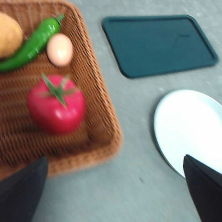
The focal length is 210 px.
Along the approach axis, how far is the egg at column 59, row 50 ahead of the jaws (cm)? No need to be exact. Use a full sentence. The approach-axis offset between the TCP and the egg at column 59, row 50 is 26 centimeters.
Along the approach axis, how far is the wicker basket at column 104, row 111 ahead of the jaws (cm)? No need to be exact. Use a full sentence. The approach-axis offset between the TCP and the wicker basket at column 104, row 111 is 19 centimeters.
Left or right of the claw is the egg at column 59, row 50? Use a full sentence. In this image, the egg at column 59, row 50 sits on the gripper's left.
